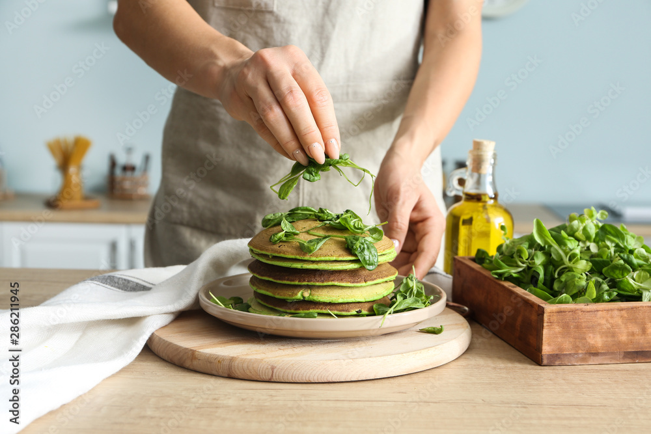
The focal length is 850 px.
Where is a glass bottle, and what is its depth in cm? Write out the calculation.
Location: (476, 207)
Edges: (451, 272), (484, 140)
Size in the image = √((484 - 451)² + (272 - 140)²) = 136 px
True size ≈ 16.9 cm
Depth = focal length × true size / size in the image = 850 × 16.9 / 136 = 105.6 cm
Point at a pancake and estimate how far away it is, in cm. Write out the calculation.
Location: (323, 274)
Edges: (249, 271), (397, 274)
Size in the image = √((397 - 249)² + (274 - 271)²) = 148 px
True size ≈ 14.4 cm
Depth = focal length × true size / size in the image = 850 × 14.4 / 148 = 82.7 cm
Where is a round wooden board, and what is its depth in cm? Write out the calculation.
Location: (306, 355)
Edges: (150, 347), (465, 350)
Size in the image = √((465 - 150)² + (350 - 347)²) = 315 px
True size ≈ 29.1 cm
Depth = focal length × true size / size in the image = 850 × 29.1 / 315 = 78.5 cm
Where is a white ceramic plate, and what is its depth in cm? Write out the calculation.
Location: (312, 323)
Edges: (201, 306), (437, 313)
Size in the image = √((437 - 201)² + (313 - 306)²) = 236 px
True size ≈ 22.1 cm
Depth = focal length × true size / size in the image = 850 × 22.1 / 236 = 79.6 cm
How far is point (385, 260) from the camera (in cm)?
85.3
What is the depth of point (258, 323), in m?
0.788
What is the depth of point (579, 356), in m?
0.804
